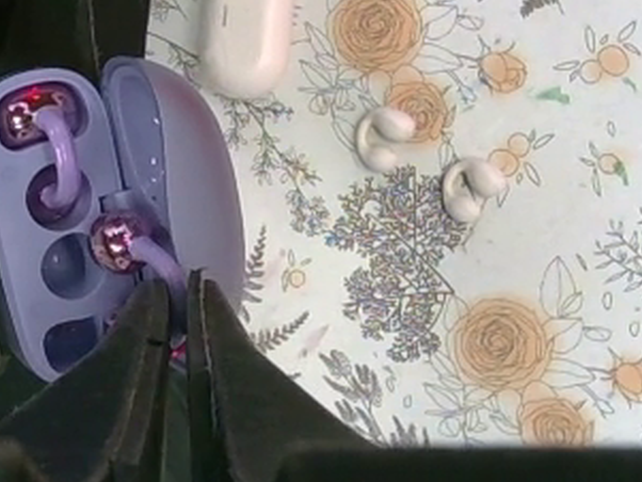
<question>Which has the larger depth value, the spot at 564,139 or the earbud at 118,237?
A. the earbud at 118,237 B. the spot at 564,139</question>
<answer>B</answer>
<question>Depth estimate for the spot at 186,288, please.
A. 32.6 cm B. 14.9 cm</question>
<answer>B</answer>
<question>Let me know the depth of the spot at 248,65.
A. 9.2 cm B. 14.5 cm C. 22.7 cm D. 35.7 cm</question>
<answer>D</answer>
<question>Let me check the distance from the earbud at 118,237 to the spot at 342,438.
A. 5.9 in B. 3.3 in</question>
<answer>B</answer>
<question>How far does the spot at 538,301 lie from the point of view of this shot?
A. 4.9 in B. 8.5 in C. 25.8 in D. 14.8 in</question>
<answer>D</answer>
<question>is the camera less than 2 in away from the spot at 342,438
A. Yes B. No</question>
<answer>B</answer>
